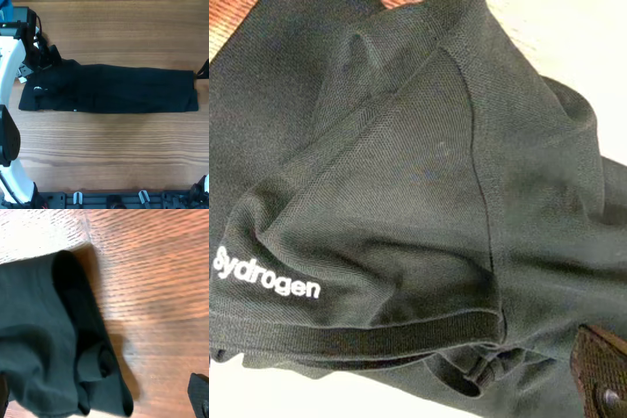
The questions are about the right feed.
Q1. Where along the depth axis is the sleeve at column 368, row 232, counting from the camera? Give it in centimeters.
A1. The depth is 19.2 cm.

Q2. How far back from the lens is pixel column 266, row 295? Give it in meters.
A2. I'd estimate 0.181 m.

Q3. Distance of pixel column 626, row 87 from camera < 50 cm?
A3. yep

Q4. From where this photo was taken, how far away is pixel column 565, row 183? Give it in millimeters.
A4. 209 mm from the camera.

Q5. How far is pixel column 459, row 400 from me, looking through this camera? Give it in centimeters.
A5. Looks like 25.9 cm.

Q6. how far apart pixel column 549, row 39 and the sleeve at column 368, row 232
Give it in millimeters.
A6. About 130 mm.

